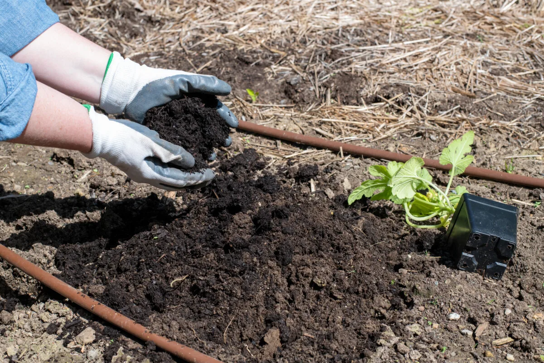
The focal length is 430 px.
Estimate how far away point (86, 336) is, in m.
2.20
